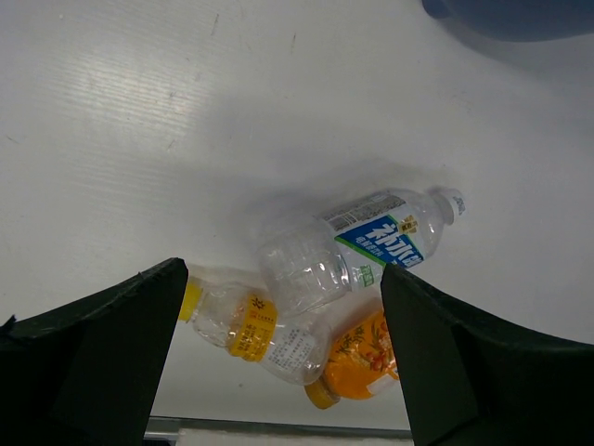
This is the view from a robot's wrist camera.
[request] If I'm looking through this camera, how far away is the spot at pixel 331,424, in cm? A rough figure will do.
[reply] 42 cm
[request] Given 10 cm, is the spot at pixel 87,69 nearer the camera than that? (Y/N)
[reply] N
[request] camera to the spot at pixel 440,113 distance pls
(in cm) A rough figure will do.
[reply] 35 cm
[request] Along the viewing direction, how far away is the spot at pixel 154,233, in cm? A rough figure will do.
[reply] 32 cm
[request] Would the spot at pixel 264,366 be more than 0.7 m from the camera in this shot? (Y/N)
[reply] N
